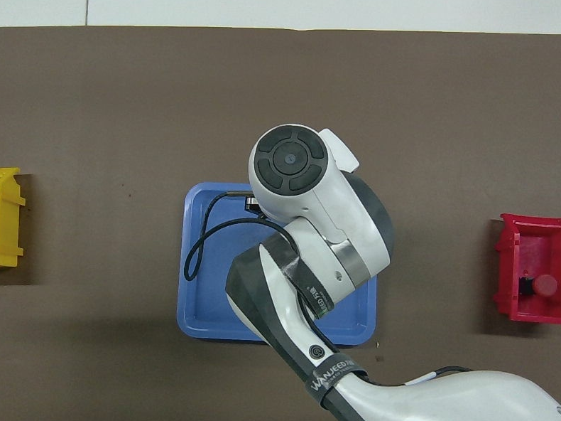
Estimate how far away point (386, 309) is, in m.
0.844
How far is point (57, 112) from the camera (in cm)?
87.9
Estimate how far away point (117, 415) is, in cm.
81.7
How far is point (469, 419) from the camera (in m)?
0.357
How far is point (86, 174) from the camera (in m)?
0.872
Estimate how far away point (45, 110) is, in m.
0.882
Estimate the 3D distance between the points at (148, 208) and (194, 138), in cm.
15.0
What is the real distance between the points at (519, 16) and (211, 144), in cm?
61.9
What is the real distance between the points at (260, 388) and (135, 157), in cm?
46.5
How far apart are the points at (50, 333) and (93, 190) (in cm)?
25.7
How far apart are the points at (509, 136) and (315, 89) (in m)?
0.361
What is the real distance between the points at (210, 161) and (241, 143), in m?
0.066
